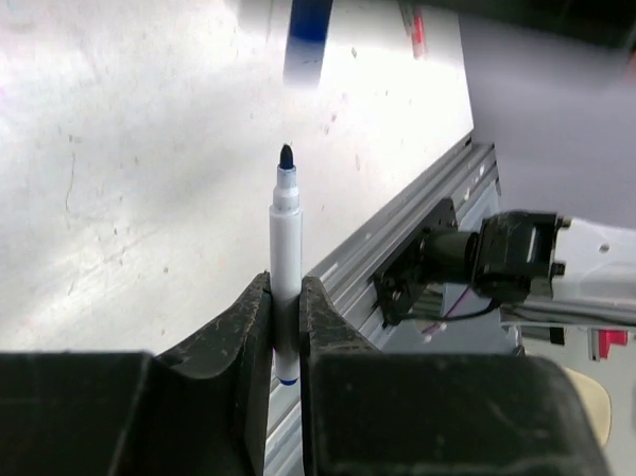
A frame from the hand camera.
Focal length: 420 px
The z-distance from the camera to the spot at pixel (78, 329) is 21.0 cm.
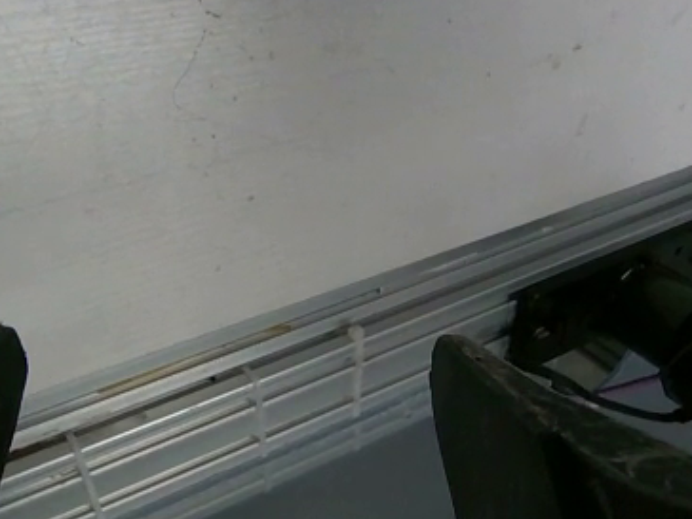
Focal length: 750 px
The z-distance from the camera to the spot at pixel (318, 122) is 34.5 cm.
